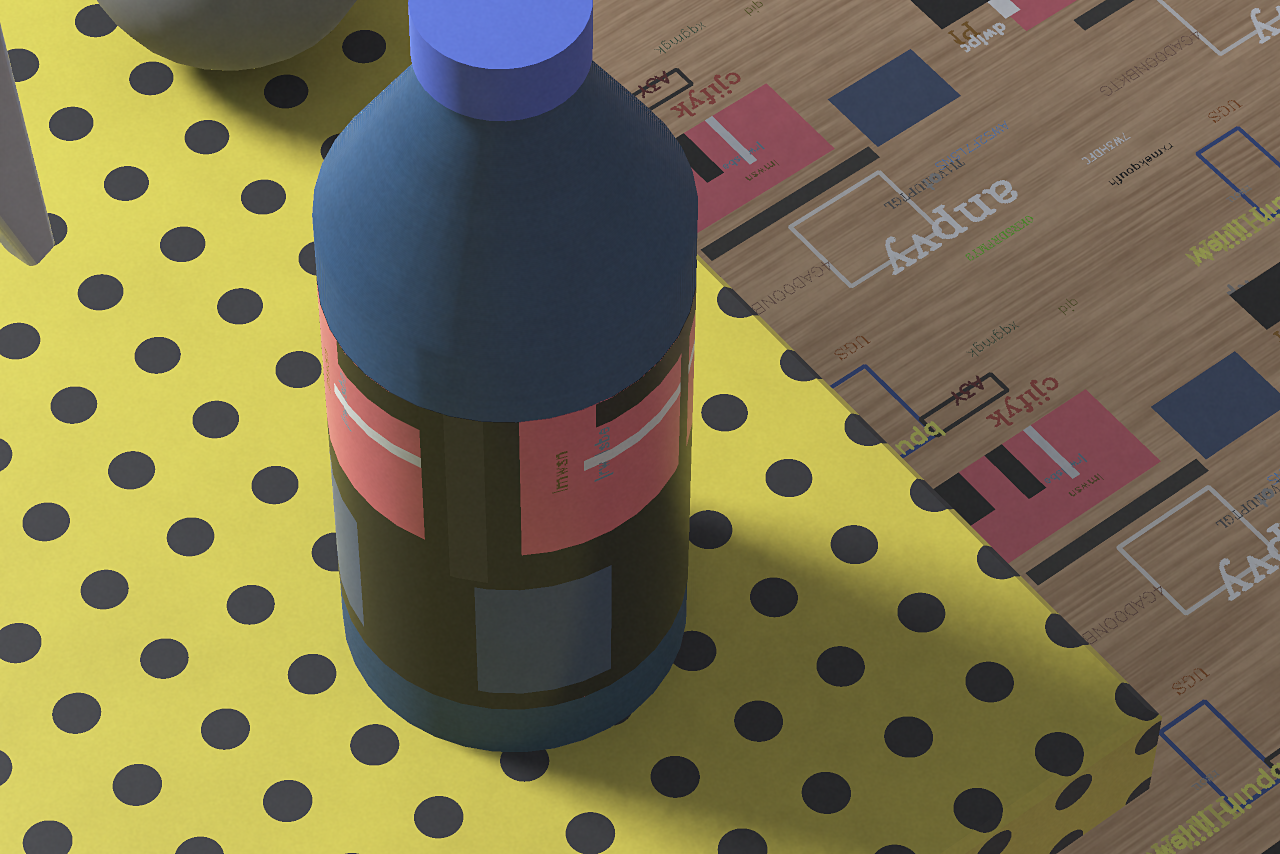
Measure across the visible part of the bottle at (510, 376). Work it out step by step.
Physical span: about 6.5 cm
Opposite edges: (324, 376), (693, 376)
Span in the image = 693 - 324 = 369 px
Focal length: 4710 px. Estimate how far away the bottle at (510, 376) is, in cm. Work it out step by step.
Depth = focal length * physical span / span in the image = 4710 * 6.5 / 369 = 83.0 cm
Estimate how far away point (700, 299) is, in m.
0.951
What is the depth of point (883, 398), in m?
1.898
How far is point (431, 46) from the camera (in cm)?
75.8
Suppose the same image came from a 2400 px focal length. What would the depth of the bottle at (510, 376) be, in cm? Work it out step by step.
Depth = focal length * physical span / span in the image = 2400 * 6.5 / 369 = 42.3 cm
